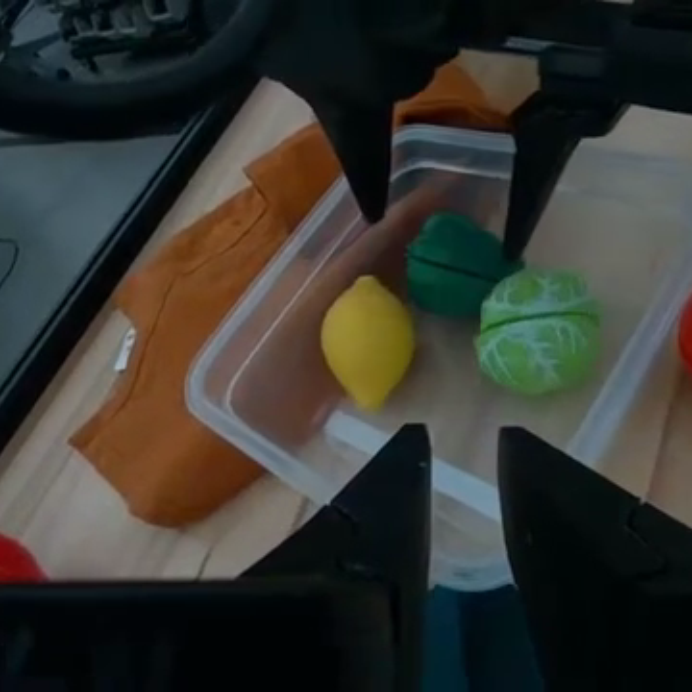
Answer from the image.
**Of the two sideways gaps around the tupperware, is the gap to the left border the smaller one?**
No

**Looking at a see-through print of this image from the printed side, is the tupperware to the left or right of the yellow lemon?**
Right

